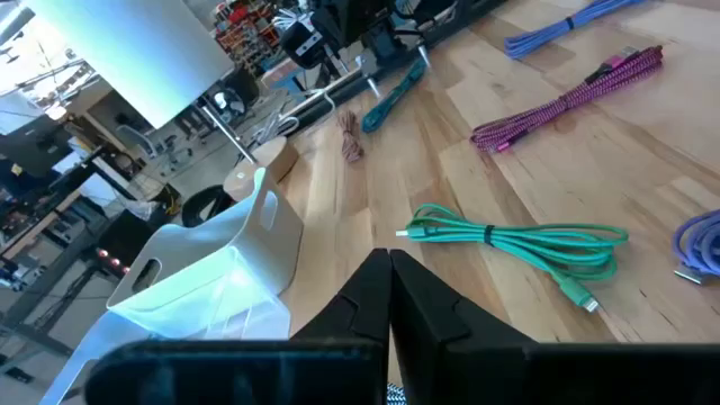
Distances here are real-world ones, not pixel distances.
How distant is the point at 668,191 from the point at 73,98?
6178 millimetres

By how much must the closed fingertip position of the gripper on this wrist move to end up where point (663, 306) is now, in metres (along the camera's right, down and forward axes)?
(0.141, 0.031, 0.071)

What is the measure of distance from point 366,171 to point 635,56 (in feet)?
0.943

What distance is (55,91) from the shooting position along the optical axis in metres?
4.593

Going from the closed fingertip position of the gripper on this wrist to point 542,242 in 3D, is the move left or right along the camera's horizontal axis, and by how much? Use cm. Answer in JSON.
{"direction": "right", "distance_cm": 10.7}

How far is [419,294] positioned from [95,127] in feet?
19.893

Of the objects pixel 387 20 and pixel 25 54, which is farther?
pixel 25 54

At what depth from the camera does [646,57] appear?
0.299 meters

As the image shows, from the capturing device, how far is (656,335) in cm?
17.4

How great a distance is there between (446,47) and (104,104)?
19.242 feet

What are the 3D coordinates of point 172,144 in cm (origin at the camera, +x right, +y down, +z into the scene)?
(-291.1, -94.0, 555.5)

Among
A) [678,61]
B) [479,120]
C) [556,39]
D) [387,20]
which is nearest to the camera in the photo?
[678,61]

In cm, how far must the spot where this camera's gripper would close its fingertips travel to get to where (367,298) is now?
3.9

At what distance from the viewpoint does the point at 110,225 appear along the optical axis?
3.263 metres

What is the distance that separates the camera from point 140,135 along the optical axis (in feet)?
17.198

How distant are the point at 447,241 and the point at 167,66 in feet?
1.446

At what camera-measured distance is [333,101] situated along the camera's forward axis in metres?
0.721

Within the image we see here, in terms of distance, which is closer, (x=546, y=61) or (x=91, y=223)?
(x=546, y=61)

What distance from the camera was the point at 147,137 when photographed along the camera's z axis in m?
5.323

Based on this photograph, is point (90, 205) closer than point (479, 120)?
No

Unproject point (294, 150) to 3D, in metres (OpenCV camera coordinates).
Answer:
(-0.120, -0.097, 0.638)

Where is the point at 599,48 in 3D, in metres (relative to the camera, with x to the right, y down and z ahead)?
(0.243, -0.161, 0.370)

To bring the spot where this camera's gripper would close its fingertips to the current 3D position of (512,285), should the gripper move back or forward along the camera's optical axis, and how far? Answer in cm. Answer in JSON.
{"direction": "forward", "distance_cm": 12.7}

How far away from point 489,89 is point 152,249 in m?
0.465

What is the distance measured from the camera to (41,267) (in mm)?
3104

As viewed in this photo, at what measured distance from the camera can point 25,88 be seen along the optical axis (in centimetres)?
436.0

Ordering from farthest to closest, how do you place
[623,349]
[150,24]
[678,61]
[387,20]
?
[387,20] > [150,24] > [678,61] > [623,349]
